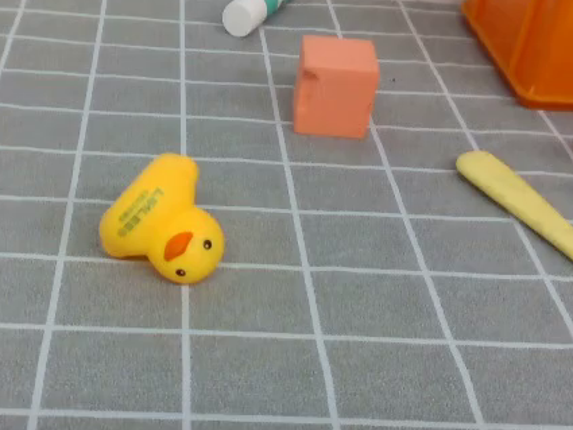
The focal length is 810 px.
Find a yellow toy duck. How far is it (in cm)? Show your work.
Pixel: (155, 221)
Opposite edges: (128, 186), (215, 267)
Size in the image = sqrt((215 - 128)^2 + (267 - 186)^2) = 119 px
Real size ≈ 4.3 cm
Depth = focal length * real size / size in the image = 810 * 4.3 / 119 = 29.3 cm
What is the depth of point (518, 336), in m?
0.30
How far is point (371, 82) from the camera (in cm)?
38.2
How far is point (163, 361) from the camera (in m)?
0.28
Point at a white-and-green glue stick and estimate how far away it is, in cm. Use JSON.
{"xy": [254, 6], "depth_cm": 47.7}
